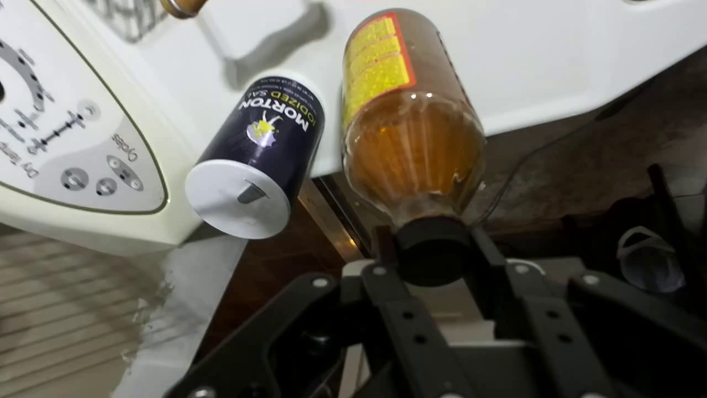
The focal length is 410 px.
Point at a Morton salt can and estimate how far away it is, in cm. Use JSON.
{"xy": [246, 176], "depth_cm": 29.7}
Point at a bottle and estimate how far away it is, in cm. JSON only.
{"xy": [413, 133], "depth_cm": 16.7}
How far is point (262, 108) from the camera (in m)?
0.34
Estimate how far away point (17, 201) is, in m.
0.38
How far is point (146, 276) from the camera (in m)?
0.70
